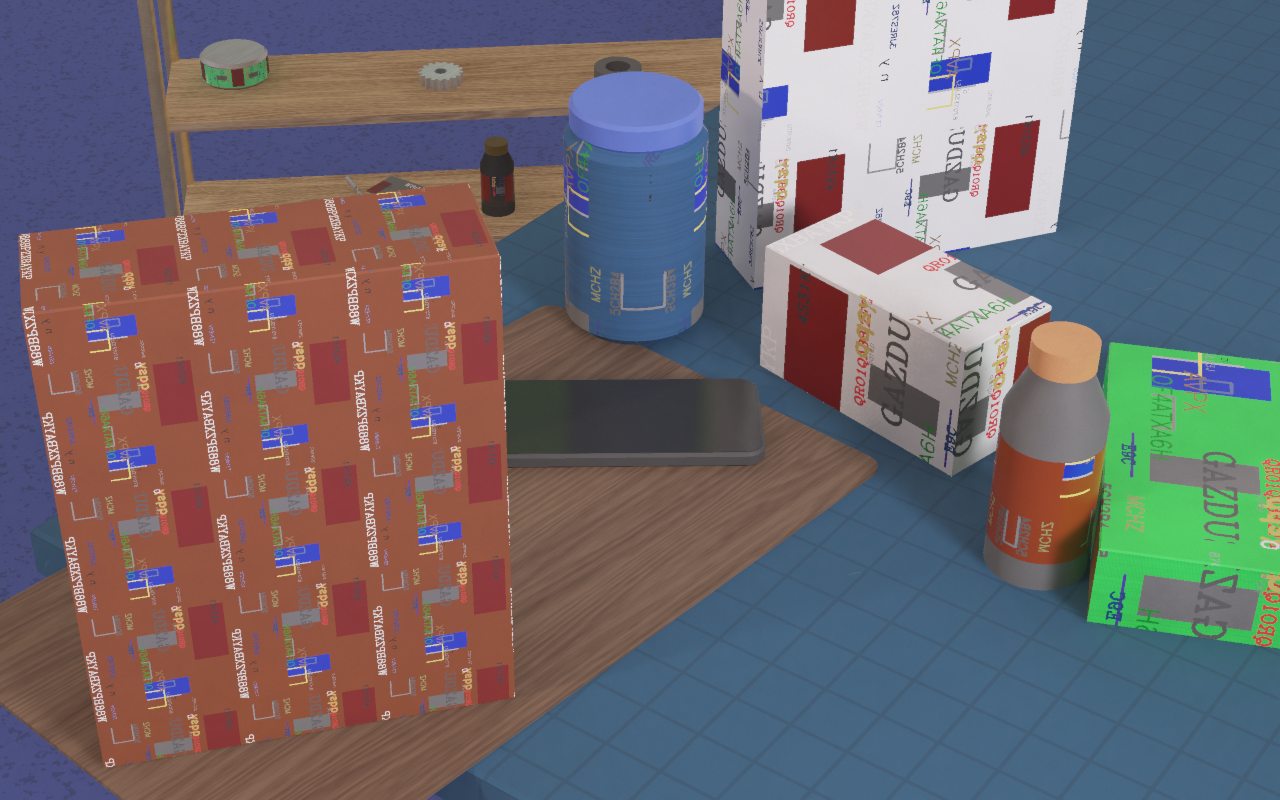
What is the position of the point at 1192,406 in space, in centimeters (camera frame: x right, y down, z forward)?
(26.5, 0.3, 99.5)

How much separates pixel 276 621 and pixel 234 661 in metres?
0.025

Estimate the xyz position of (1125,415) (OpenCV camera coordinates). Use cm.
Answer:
(23.1, 0.7, 98.8)

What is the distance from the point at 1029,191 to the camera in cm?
119.8

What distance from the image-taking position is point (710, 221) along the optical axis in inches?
48.41

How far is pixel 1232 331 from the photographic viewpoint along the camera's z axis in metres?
1.132

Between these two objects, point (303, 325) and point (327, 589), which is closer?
point (303, 325)

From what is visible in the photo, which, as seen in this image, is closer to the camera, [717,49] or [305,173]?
[717,49]

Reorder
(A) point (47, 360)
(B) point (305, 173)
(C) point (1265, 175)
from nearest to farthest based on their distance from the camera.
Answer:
(A) point (47, 360), (C) point (1265, 175), (B) point (305, 173)

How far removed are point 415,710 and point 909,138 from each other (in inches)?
18.14

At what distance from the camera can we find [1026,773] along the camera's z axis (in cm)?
84.5

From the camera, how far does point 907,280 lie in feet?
3.376

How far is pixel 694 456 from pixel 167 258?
337 millimetres

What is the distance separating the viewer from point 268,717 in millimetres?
847

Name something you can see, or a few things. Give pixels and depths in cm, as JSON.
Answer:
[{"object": "jar", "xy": [635, 207], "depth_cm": 105.8}]

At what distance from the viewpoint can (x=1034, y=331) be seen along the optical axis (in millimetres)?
902

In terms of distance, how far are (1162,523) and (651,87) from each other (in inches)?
13.79

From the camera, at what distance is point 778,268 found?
41.60 inches
